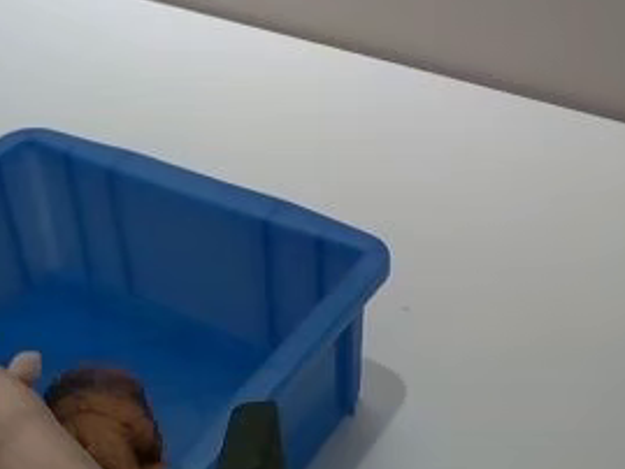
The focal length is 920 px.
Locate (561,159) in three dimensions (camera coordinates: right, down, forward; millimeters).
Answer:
(144, -43, 514)

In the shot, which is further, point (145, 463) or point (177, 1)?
point (177, 1)

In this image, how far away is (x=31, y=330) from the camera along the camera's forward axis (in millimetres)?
406

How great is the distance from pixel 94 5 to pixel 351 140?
0.845ft

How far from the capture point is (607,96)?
1.807 ft

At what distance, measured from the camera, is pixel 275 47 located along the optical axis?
2.057 feet

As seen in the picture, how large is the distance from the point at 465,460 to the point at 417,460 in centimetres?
1.8

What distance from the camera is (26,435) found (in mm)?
287

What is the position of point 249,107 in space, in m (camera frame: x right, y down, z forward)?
(-0.036, -0.077, 0.564)

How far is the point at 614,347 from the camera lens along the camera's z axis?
39.0 centimetres

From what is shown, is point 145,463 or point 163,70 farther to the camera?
point 163,70

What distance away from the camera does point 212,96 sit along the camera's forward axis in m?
0.57

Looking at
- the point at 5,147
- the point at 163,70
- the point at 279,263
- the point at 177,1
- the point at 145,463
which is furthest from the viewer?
the point at 177,1

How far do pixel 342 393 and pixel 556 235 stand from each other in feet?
0.54

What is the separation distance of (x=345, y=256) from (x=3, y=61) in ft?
1.18

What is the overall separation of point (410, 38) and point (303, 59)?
73 millimetres

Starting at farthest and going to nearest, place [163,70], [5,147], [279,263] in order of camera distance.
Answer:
1. [163,70]
2. [5,147]
3. [279,263]

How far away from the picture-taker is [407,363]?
38.8 centimetres

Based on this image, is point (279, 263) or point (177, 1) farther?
point (177, 1)

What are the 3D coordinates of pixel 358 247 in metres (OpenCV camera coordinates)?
(0.018, 0.004, 0.335)

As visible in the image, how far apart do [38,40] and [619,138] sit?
387 mm

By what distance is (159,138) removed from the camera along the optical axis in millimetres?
537

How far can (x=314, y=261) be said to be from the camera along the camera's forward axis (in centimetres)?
35.0
